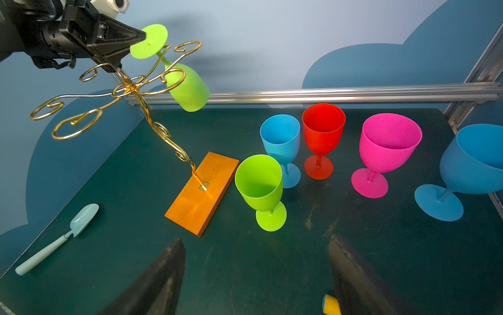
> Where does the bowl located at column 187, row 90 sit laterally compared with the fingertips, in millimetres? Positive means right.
-140
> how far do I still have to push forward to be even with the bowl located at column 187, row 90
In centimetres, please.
33.8
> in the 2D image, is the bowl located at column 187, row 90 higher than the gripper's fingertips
yes
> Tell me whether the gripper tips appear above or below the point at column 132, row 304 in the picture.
above
